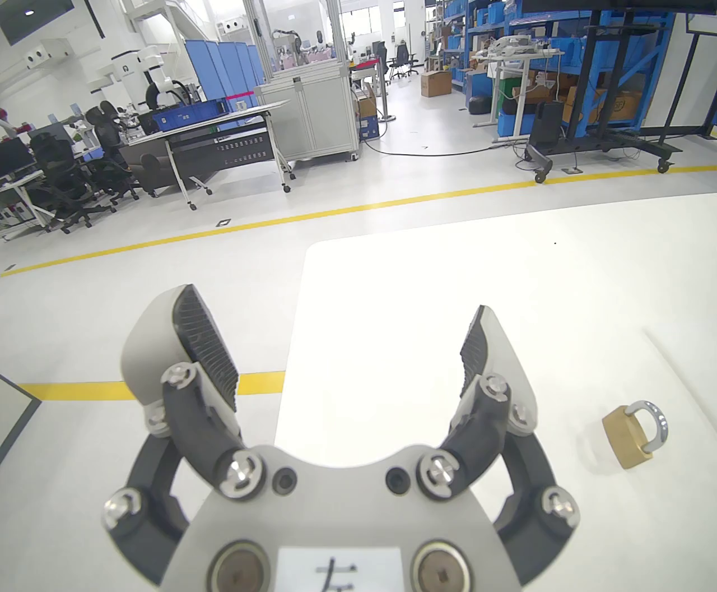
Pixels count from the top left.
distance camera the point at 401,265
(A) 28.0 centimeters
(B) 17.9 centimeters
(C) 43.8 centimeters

(C)

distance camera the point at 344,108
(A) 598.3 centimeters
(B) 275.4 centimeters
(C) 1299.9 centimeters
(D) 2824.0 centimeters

(B)

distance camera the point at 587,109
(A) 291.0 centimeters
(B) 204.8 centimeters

(B)

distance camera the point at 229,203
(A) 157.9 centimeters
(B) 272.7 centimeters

(B)

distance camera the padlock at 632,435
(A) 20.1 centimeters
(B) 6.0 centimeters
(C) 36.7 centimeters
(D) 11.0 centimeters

(A)

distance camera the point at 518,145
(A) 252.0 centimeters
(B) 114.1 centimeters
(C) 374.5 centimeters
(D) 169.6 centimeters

(A)

